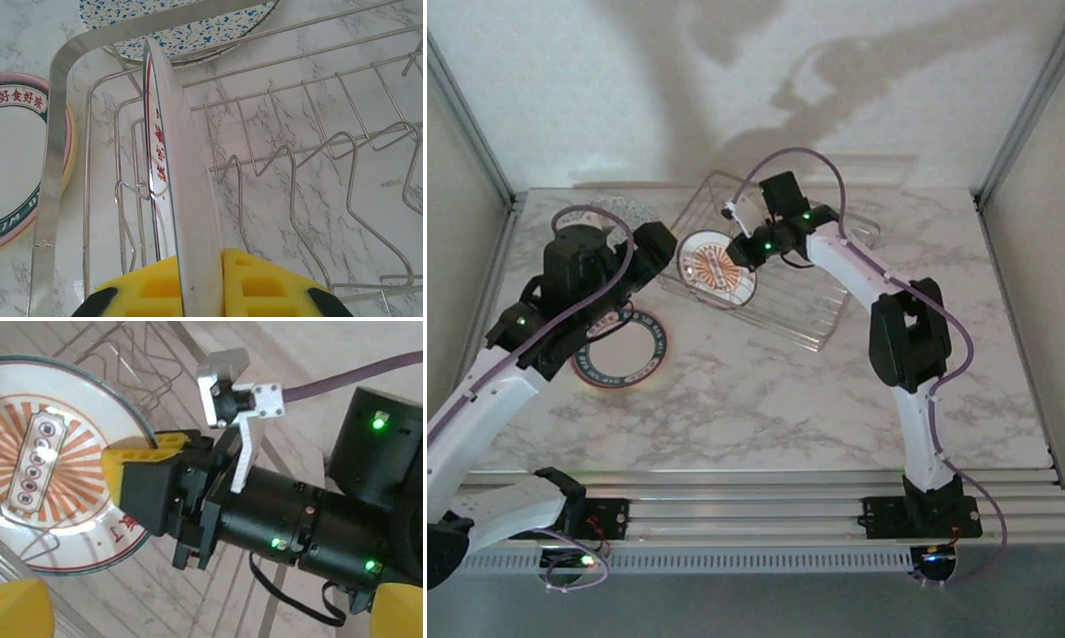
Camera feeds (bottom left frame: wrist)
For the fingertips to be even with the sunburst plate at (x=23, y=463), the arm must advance 8.8 in.
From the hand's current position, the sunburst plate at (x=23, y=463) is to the left.
